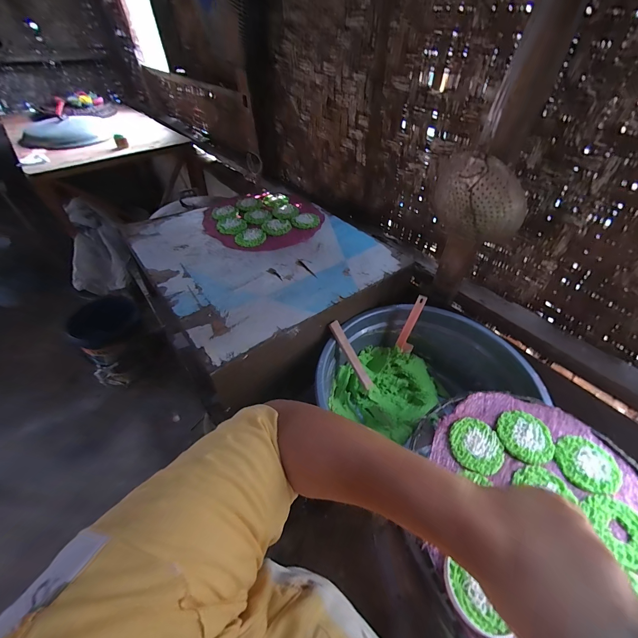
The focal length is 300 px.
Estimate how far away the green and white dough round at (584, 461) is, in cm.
44.6
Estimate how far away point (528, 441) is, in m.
0.468
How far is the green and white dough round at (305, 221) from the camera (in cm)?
85.0
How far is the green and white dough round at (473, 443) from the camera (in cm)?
46.3
